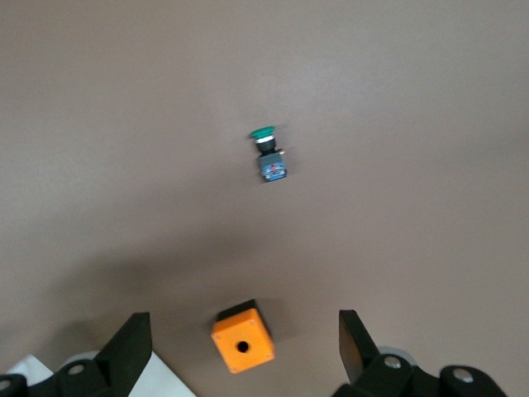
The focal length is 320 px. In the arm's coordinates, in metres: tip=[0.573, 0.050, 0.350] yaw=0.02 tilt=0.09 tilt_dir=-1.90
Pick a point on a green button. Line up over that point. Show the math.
Green button: at (268, 155)
Where the gripper would land: (263, 193)
Error right in the picture: about 0.008 m
Error up in the picture: about 0.063 m
Picture right, in the arm's axes = (cos(yaw), sin(yaw)) = (cos(0.02), sin(0.02)) = (1.000, 0.020)
Picture up, in the arm's axes = (-sin(yaw), cos(yaw)) = (-0.020, 1.000)
Move = error right * picture right + error up * picture up = 0.008 * (1.000, 0.020) + 0.063 * (-0.020, 1.000) = (0.007, 0.063) m
Goal = tip + move = (0.573, 0.050) + (0.007, 0.063) = (0.580, 0.113) m
Length of the move = sqrt(0.007^2 + 0.063^2) = 0.063 m
Already lined up (within 0.02 m)? 0.063 >= 0.02, so no
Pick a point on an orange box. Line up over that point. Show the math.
Orange box: at (241, 346)
Where the gripper would land: (263, 193)
Error right in the picture: about -0.036 m
Error up in the picture: about -0.237 m
Picture right, in the arm's axes = (cos(yaw), sin(yaw)) = (cos(0.02), sin(0.02)) = (1.000, 0.020)
Picture up, in the arm's axes = (-sin(yaw), cos(yaw)) = (-0.020, 1.000)
Move = error right * picture right + error up * picture up = -0.036 * (1.000, 0.020) + (-0.237) * (-0.020, 1.000) = (-0.031, -0.238) m
Goal = tip + move = (0.573, 0.050) + (-0.031, -0.238) = (0.542, -0.188) m
Length of the move = sqrt((-0.031)^2 + (-0.238)^2) = 0.240 m
Already lined up (within 0.02 m)? 0.240 >= 0.02, so no
